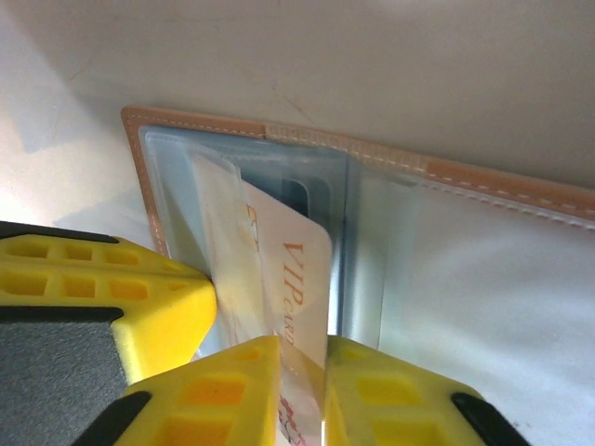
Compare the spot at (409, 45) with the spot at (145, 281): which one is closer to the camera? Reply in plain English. The closer one is the spot at (409, 45).
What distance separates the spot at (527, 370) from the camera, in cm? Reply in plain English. It's roughly 7.8 centimeters from the lens.
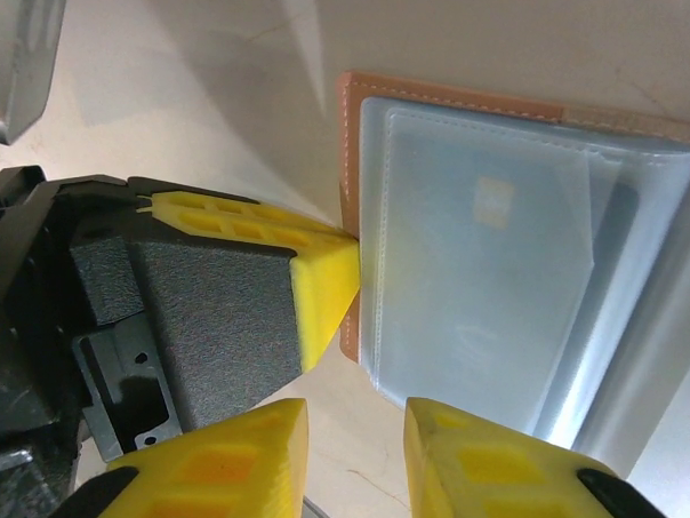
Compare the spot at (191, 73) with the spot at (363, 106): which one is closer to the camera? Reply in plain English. The closer one is the spot at (363, 106).
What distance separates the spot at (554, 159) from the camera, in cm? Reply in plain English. It's roughly 8.2 centimeters from the lens.
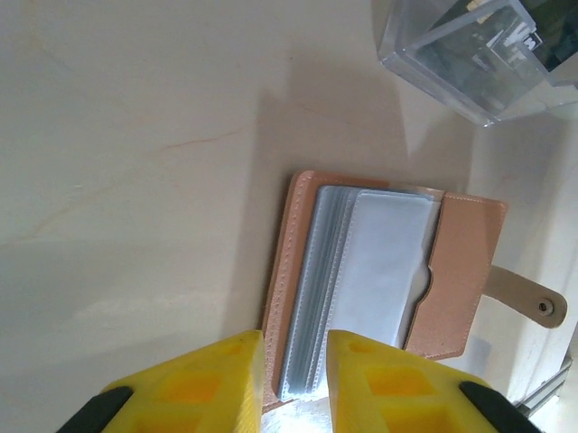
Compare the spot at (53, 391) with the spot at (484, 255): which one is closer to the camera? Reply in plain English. The closer one is the spot at (53, 391).
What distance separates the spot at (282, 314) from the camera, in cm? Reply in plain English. It's roughly 14.2 centimeters from the lens.
